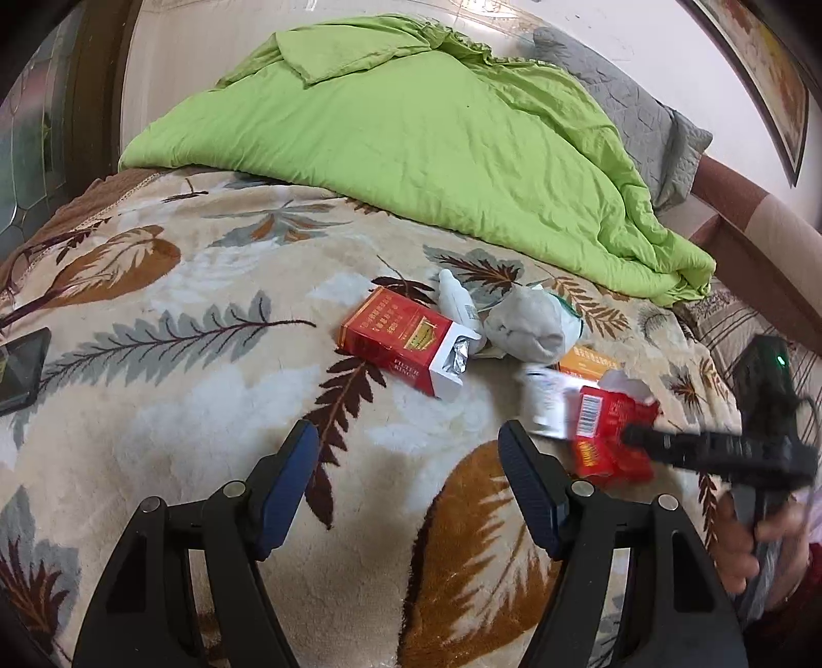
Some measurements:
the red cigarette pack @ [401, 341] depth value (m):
0.206
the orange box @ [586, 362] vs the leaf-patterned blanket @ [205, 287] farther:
orange box
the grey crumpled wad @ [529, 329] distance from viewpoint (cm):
20.8
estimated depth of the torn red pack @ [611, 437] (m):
0.177
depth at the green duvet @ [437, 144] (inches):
16.7
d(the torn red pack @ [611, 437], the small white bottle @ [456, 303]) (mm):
159
